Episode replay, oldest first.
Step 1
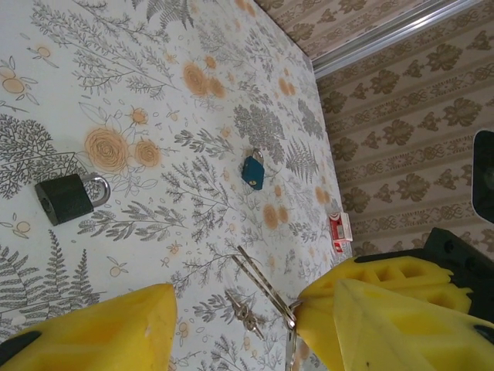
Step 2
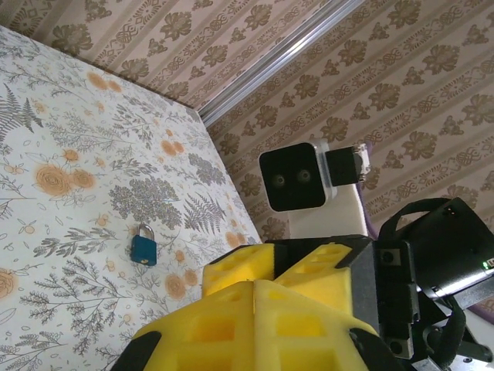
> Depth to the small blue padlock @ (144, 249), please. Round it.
Roughly 42 centimetres.
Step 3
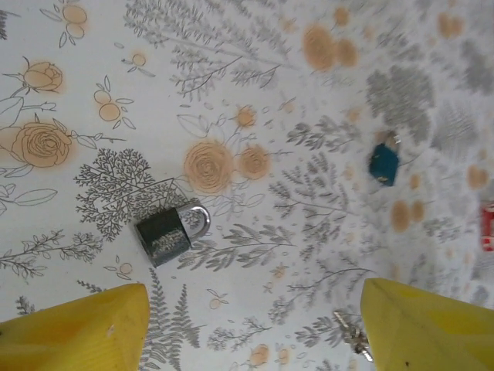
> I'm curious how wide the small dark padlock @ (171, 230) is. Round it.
Roughly 3 centimetres.
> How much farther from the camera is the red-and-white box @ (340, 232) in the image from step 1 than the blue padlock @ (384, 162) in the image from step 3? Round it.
29 centimetres.
